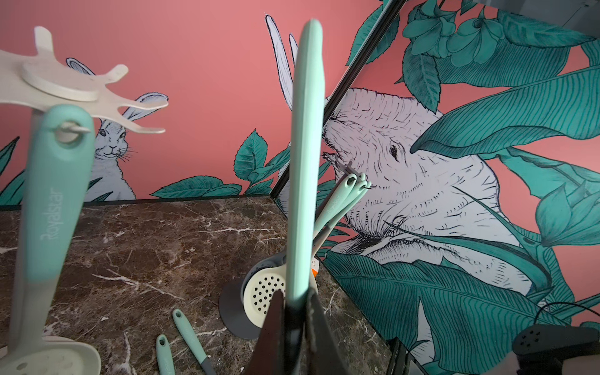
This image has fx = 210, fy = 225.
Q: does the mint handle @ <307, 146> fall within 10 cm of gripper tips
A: yes
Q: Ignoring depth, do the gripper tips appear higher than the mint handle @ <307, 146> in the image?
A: no
